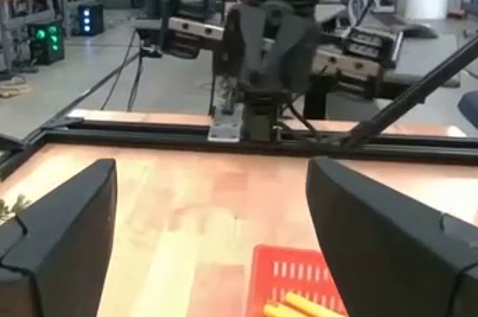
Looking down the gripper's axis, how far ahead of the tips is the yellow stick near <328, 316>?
18.8 centimetres.
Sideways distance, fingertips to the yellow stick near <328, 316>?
Right by 11.4 centimetres.
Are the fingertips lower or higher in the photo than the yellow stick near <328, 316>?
Higher.
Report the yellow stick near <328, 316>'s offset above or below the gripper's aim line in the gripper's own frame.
Down by 23.4 centimetres.
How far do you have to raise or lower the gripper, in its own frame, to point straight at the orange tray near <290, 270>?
Down by 21.6 centimetres.
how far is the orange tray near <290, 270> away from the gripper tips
32.3 centimetres.
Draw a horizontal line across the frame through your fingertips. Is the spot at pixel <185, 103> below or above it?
Above.
